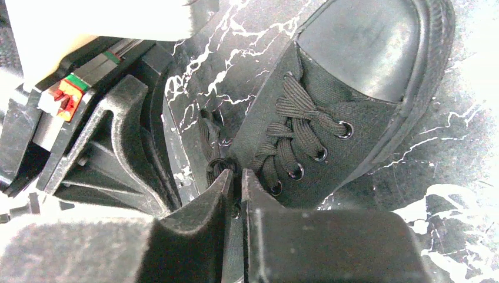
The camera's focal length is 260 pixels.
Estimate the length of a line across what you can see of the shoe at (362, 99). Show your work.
Actual size ≈ 7.9 cm
Opposite edges: (290, 43), (406, 134)
Apparent size = √((406 − 290)² + (134 − 43)²) = 147 px
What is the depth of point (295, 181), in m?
0.138
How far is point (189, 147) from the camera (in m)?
0.282
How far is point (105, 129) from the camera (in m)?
0.125
